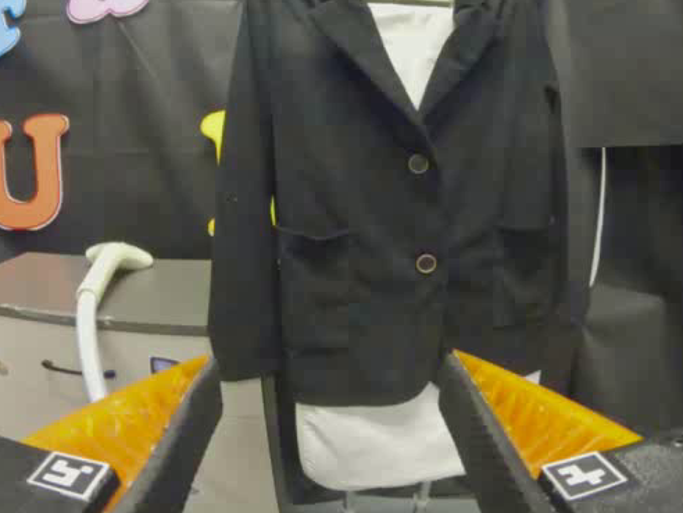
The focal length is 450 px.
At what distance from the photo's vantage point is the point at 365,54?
1.448ft

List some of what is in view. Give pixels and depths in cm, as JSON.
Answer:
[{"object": "white dress form", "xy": [410, 14], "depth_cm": 47.4}, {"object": "grey cabinet", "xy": [49, 306], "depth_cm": 49.6}, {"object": "black jacket", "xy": [396, 195], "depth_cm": 48.1}]

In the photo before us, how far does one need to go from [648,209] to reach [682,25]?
0.51m

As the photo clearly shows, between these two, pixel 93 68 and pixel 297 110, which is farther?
pixel 93 68

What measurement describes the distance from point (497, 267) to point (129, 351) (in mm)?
456

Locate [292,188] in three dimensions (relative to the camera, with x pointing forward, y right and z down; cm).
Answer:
(47.5, -5.3, -8.3)

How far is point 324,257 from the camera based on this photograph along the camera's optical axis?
484 mm

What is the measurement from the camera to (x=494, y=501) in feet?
0.28

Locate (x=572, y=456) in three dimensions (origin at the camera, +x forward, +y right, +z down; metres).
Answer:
(0.084, 0.053, 0.056)

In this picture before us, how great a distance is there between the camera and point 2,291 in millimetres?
517

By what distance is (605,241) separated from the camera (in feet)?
3.56

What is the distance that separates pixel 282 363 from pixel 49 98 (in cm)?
82.5

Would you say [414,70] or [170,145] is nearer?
[414,70]

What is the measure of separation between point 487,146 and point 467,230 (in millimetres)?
115

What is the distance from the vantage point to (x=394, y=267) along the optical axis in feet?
1.61

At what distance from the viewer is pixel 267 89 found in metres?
0.47

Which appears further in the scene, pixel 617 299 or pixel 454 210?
pixel 617 299

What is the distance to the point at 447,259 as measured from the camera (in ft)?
1.64
